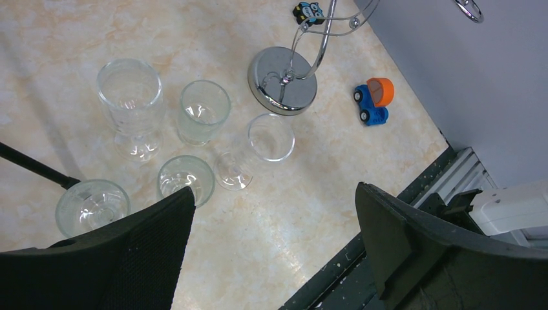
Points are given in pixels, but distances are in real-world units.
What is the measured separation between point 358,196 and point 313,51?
21.74 inches

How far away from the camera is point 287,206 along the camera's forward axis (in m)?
0.500

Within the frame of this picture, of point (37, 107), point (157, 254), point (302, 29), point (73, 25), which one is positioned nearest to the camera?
point (157, 254)

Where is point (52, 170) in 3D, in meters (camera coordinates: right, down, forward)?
(-0.278, 0.019, 0.340)

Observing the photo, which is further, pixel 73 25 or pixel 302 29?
pixel 302 29

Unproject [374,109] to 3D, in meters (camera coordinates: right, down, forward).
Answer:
(0.210, -0.100, 0.612)

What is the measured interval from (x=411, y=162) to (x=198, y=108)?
503 millimetres

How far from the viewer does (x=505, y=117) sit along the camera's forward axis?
65.8 cm

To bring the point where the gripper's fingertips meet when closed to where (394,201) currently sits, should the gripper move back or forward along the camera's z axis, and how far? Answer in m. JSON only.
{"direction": "back", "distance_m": 0.036}

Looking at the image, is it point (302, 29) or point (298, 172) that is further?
point (302, 29)

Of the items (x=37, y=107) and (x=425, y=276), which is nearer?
(x=425, y=276)

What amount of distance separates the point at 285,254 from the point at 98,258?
1.425 ft

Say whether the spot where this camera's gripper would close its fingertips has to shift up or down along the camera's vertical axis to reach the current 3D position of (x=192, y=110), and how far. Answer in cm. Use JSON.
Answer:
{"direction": "up", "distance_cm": 8.2}

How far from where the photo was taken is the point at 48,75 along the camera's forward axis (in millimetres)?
409

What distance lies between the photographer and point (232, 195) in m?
0.467

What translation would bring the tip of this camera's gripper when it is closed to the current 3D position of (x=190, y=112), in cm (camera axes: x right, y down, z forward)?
(-12.5, -8.0, 24.6)

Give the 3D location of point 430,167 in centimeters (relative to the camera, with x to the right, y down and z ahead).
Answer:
(37.2, 3.1, 67.9)

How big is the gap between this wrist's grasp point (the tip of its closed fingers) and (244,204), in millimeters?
332

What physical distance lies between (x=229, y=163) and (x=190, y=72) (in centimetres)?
18.0

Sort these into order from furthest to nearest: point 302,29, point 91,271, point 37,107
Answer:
point 302,29
point 37,107
point 91,271

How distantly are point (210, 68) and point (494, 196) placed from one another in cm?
53.3

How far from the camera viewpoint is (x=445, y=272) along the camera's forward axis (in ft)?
0.234

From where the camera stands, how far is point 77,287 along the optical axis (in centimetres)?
6.1

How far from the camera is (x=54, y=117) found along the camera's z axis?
15.65 inches

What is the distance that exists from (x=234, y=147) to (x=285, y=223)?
0.524 ft

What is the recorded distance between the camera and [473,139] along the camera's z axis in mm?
741

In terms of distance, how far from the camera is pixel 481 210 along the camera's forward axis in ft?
1.472
